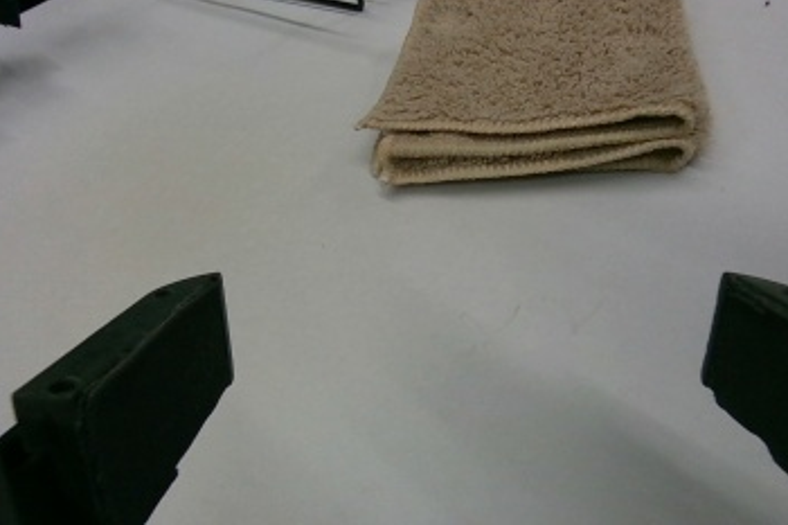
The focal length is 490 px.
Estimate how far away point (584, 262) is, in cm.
16.1
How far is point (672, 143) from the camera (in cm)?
17.0
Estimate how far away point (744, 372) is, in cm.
7.9
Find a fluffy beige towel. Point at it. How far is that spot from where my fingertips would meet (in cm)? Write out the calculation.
Where the fingertips would meet: at (458, 283), depth ≈ 11.2 cm
Fluffy beige towel: at (545, 82), depth ≈ 19.7 cm
Ahead = object depth − fingertip depth = 19.7 − 11.2 = 8.5 cm
Right of the fingertips ≈ 4.2 cm
Down from the fingertips ≈ -7.6 cm
Distance = √(ahead² + right² + down²) = √(8.5² + 4.2² + (-7.6)²) = 12.2 cm
